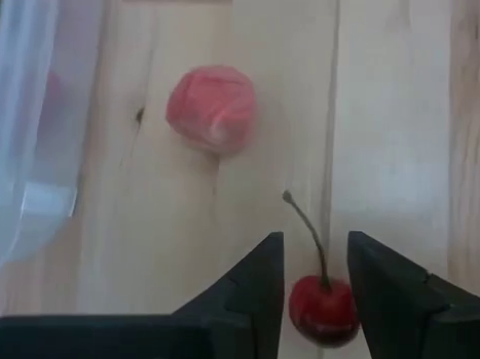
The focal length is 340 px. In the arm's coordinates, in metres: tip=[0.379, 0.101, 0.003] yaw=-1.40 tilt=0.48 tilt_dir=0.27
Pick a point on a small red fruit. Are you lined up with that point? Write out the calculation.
Small red fruit: pixel (321, 301)
Spot straight below the gripper: (315, 241)
Offset right in the picture ≈ 0.001 m
Offset up in the picture ≈ -0.017 m
Picture right, in the arm's axes = (cos(yaw), sin(yaw)) = (cos(-1.40), sin(-1.40)) = (0.170, -0.985)
Picture up, in the arm's axes = (-sin(yaw), cos(yaw)) = (0.985, 0.170)
Move = offset right × picture right + offset up × picture up = 0.001 × (0.170, -0.985) + (-0.017) × (0.985, 0.170) = (-0.017, -0.004) m
Goal = tip + move = (0.379, 0.101) + (-0.017, -0.004) = (0.362, 0.097) m
Length of the move = √((-0.017)² + (-0.004)²) = 0.017 m
Lined up (within 0.02 m)? 0.017 < 0.02, so yes
